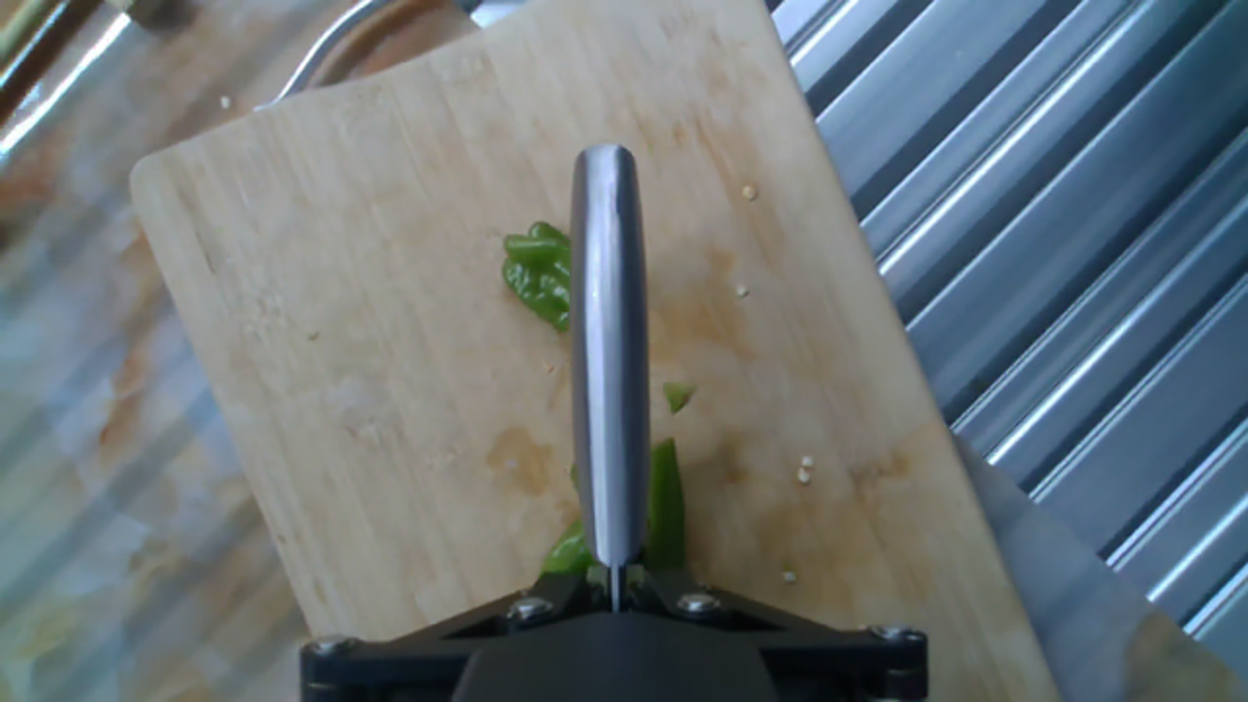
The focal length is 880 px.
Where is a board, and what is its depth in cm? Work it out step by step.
Pixel: (332, 211)
Edge pixels: (283, 559), (890, 307)
Size in pixels = sqrt((890 - 283)**2 + (559 - 307)**2) = 657 px
Physical size ~ 23.3 cm
Depth = focal length * physical size / size in pixels = 880 * 23.3 / 657 = 31.2 cm
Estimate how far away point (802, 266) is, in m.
0.313
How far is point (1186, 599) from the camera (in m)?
0.332
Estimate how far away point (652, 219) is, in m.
0.314
